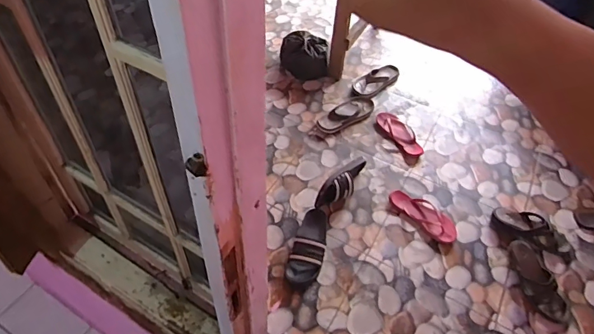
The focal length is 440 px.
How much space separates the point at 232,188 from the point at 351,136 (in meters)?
1.282

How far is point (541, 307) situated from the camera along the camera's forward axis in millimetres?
1341

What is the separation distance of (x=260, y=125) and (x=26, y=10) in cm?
44.3

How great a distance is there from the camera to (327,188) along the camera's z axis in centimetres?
156.2

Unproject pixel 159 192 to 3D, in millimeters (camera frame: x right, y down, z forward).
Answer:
(-257, 45, 818)

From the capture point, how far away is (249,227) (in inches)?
23.72

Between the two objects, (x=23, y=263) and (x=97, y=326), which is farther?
(x=97, y=326)

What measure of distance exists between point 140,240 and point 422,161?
1.070 m

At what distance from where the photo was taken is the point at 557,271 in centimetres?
141.6

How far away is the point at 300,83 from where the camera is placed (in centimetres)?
190.8

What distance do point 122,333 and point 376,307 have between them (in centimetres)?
91.3

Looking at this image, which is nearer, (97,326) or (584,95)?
(584,95)

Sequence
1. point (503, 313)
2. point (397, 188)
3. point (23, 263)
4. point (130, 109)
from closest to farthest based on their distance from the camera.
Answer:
point (130, 109), point (23, 263), point (503, 313), point (397, 188)

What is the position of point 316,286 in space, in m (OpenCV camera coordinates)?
(0.056, 0.355, 1.353)

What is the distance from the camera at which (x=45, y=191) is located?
1109mm

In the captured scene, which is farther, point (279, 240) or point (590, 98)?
point (279, 240)

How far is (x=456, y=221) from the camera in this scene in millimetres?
1528

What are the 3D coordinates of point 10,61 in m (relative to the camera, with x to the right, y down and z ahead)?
(-0.549, -0.203, 0.817)

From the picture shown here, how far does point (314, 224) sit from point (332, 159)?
0.287 metres

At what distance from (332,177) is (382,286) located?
412mm

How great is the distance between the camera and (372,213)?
5.007 feet

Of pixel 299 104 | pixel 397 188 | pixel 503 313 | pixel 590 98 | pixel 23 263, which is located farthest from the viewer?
pixel 299 104

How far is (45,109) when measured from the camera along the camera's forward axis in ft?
3.034
